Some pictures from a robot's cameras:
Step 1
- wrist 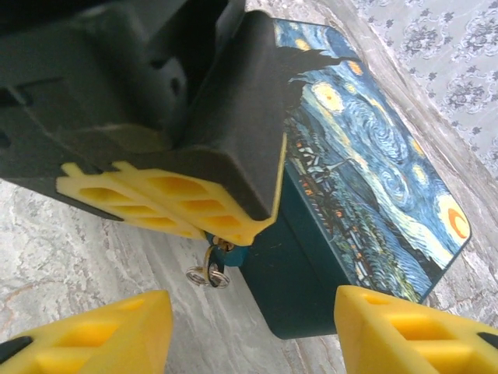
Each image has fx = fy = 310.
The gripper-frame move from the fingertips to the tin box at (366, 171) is 6.0 centimeters to the right, 1.1 centimeters up and 7.8 centimeters forward.
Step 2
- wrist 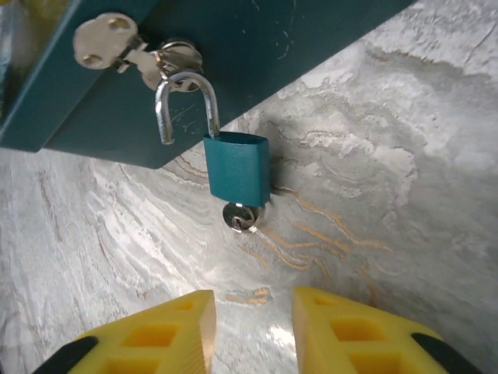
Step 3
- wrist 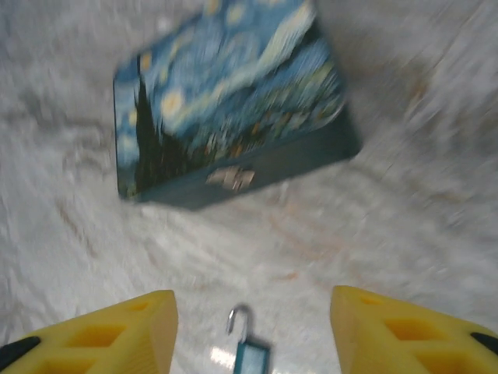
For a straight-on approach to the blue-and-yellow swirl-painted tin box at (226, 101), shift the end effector 1.6 centimeters to the left and 3.8 centimeters up.
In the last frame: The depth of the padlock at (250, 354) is 22.6 centimeters.
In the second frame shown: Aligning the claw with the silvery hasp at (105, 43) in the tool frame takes 4.0 centimeters to the left and 7.2 centimeters up.
